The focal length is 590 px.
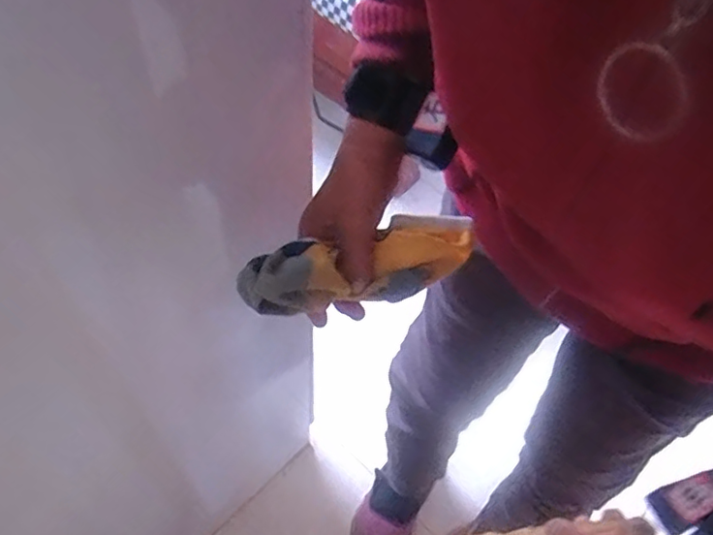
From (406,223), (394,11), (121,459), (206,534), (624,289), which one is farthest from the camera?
(206,534)

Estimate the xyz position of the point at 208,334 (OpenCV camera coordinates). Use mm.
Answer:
(-228, 104, 910)

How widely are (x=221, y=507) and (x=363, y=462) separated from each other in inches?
9.63

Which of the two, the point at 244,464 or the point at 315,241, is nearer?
the point at 315,241

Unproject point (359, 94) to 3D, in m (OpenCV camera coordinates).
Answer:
(0.002, -0.118, 0.404)

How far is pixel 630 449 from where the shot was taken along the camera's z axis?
61.2 centimetres

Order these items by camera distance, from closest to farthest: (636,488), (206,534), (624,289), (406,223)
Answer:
1. (624,289)
2. (406,223)
3. (636,488)
4. (206,534)

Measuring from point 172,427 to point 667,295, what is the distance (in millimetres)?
792

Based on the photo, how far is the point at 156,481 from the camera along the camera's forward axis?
865 mm

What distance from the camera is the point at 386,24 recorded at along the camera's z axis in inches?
15.25

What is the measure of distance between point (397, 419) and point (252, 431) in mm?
275

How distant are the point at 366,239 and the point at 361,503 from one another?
0.71m

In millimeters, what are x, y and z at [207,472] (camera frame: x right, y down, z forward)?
(-237, 327, 942)

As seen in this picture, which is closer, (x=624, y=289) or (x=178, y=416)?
(x=624, y=289)

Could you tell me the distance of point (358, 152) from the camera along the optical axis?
0.41 m

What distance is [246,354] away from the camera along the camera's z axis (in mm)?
987

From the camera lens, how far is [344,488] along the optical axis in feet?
3.45

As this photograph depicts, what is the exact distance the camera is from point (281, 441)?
1047mm

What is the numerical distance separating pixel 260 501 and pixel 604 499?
55.4cm

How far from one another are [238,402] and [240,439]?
64 millimetres

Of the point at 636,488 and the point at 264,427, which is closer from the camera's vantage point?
the point at 636,488

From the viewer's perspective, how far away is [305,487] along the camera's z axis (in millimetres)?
1042

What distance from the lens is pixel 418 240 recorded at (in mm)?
428
